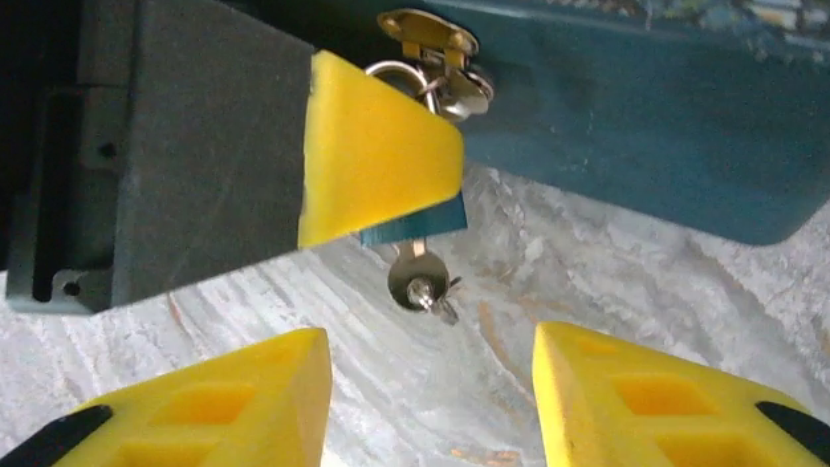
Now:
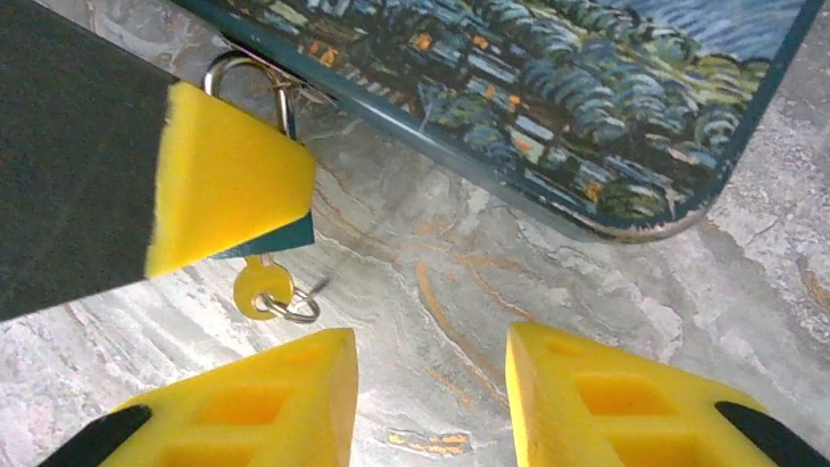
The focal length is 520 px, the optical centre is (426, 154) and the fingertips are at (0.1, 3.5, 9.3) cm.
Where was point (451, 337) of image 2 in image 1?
[507, 367]
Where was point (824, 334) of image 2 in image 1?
out of view
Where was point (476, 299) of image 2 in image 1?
[528, 332]
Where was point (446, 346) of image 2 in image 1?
[502, 375]
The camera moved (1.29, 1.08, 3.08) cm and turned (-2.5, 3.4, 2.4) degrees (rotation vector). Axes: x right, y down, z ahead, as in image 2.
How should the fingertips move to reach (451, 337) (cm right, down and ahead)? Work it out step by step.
Same point in image 1: (507, 367)
Lens distortion: small
Corrected for the turn = (507, 367) rotated by (2.5, -3.4, -2.4) degrees = (483, 337)
Disparity in x = 483 - 451 = 32 px
Pixels from centre = 483 - 426 = 57 px
Depth = (focal length * move right - pixels from centre * move ahead) / disparity = (520 * 1.29 - 57 * 3.08) / 32 = (670.8 - 175.56) / 32 = 495.24 / 32 = 15.5 cm
Right of the camera = (x - centre x) * depth / focal length = (451 - 426) * 15.5 / 520 = 0.7 cm
Down from the camera = (y - centre y) * depth / focal length = (337 - 154) * 15.5 / 520 = 5.5 cm
Offset = (right, down, depth) - fingertips = (0.7, 5.5, 15.5) - (0.1, 3.5, 9.3) = (0.6, 2.0, 6.2) cm
If I closed now, would that point be between the fingertips? no
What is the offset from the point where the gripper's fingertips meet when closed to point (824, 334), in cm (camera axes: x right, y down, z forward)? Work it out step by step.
Same point in image 1: out of view, so can't triangulate
Depth: about 13.3 cm
Right of the camera: about 10.3 cm
Down from the camera: about 4.7 cm
Offset = (right, down, depth) - fingertips = (10.3, 4.7, 13.3) - (0.1, 3.5, 9.3) = (10.2, 1.2, 4.0) cm
If I closed now, would that point be between the fingertips? no
